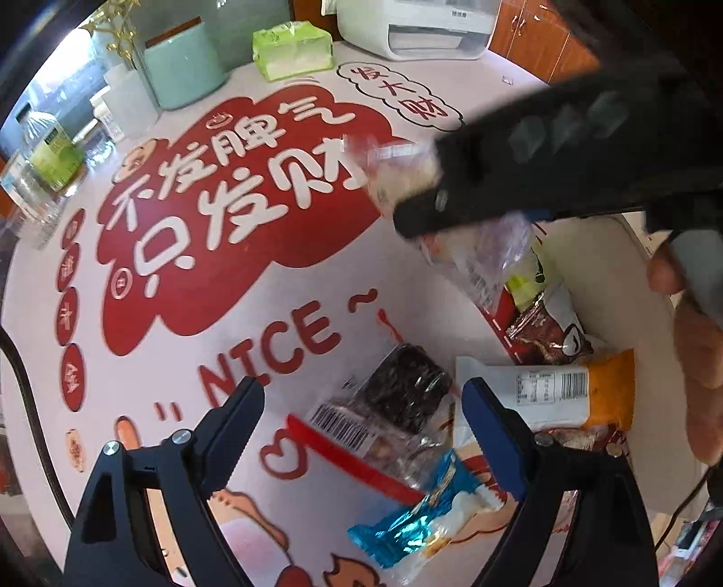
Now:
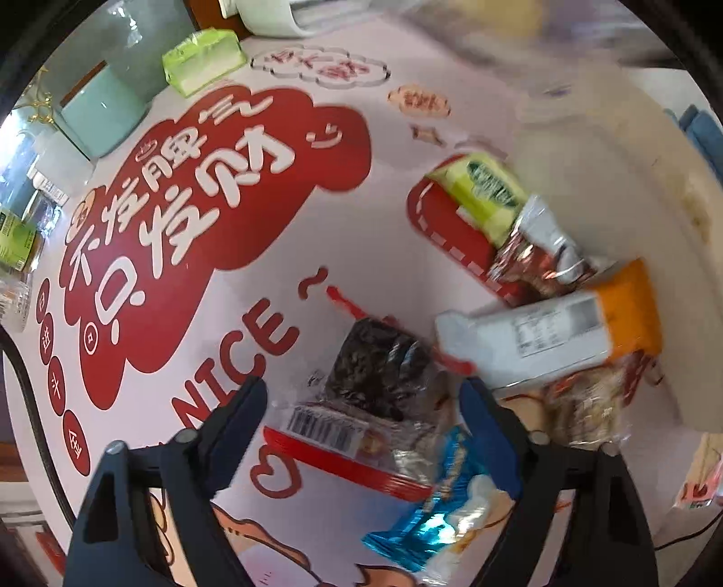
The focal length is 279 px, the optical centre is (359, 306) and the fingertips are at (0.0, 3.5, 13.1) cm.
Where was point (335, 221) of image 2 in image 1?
[394, 252]
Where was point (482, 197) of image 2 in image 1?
[518, 267]
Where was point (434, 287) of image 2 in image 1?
[461, 332]
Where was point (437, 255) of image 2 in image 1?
[470, 306]
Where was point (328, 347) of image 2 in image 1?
[368, 360]
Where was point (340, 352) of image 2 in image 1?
[379, 367]
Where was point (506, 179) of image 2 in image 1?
[540, 257]
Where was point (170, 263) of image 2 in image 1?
[228, 241]
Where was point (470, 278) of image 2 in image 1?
[491, 331]
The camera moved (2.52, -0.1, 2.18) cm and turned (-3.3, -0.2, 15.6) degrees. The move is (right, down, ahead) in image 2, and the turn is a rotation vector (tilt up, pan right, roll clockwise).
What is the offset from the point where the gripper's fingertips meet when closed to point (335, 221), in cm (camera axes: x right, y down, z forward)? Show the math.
Same point in image 1: (394, 252)
Lens distortion: small
With the camera's turn undone = (394, 252) rotated by (3.3, 0.2, -15.6) degrees = (377, 228)
Parallax in x = 377 − 335 = 42 px
Pixels from centre = 377 − 359 = 18 px
Depth = (focal length × move right − pixels from centre × move ahead) ÷ parallax = (279 × 2.52 − 18 × 2.18) ÷ 42 = (703.08 − 39.24) ÷ 42 = 663.84 ÷ 42 = 15.8 cm
Right of the camera ≈ -1.4 cm
Down from the camera ≈ -5.0 cm
Offset = (right, down, depth) − fingertips = (-1.4, -5.0, 15.8) − (0.0, 3.5, 13.1) = (-1.4, -8.5, 2.7) cm
Between the fingers? no
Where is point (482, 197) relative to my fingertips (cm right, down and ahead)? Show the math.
Same point in image 1: (518, 267)
Lens distortion: too large to triangulate
Estimated depth ≈ 13.7 cm
Right of the camera ≈ 6.9 cm
Down from the camera ≈ -6.1 cm
Offset = (right, down, depth) − fingertips = (6.9, -6.1, 13.7) − (0.0, 3.5, 13.1) = (6.9, -9.6, 0.6) cm
Between the fingers? no
